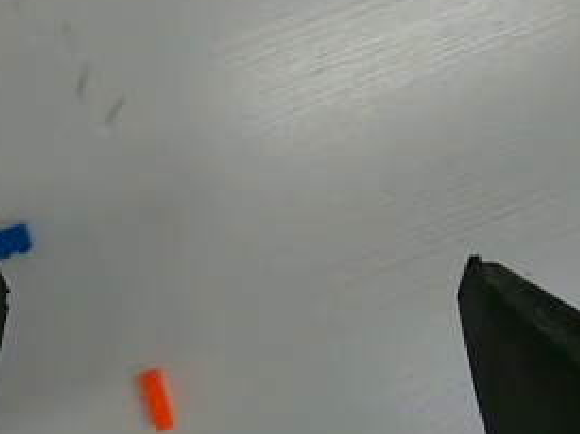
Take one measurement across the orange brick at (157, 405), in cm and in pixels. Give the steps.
Real span ~ 2.6 cm
Opposite edges: (149, 371), (164, 431)
Apparent span = sqrt((164 - 149)**2 + (431 - 371)**2) = 62 px
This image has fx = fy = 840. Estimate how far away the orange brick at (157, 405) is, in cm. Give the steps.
Distance from the camera = focal length * real span / apparent span = 840 * 2.6 / 62 = 35.2 cm
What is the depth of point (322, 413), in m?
0.368
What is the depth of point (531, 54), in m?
0.369
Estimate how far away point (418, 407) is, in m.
0.375
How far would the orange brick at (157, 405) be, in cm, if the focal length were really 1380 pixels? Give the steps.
Distance from the camera = focal length * real span / apparent span = 1380 * 2.6 / 62 = 57.9 cm
